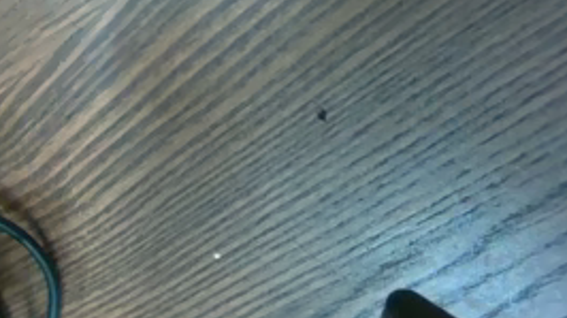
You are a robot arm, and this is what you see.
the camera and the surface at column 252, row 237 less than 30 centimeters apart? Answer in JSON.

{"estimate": true}

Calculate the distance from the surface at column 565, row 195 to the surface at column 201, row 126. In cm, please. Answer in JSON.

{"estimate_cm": 8.3}

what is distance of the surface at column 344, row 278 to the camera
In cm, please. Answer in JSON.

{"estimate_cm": 18.8}

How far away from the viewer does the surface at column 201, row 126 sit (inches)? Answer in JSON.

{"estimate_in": 6.9}

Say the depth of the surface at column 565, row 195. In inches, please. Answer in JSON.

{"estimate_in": 6.8}

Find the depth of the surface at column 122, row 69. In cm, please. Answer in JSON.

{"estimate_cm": 17.2}

